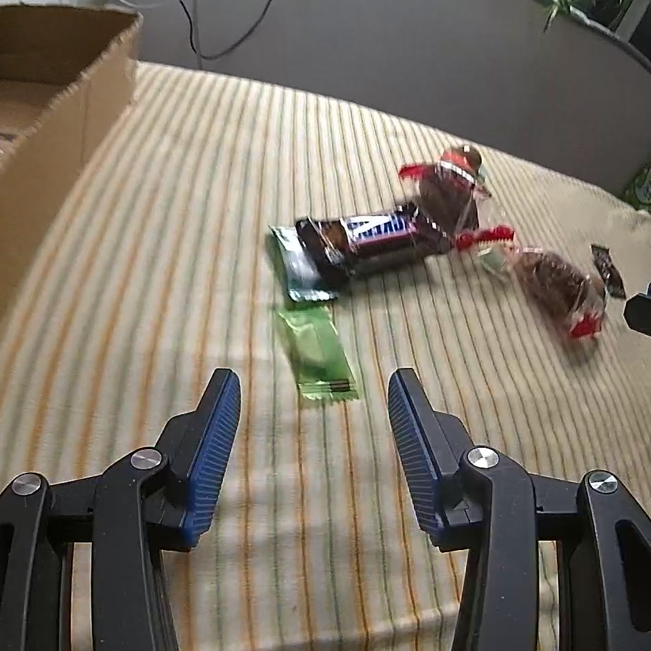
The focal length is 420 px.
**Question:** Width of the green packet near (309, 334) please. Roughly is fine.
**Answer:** 0.02 metres

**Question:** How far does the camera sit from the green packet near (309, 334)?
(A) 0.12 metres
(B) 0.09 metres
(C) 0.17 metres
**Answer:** C

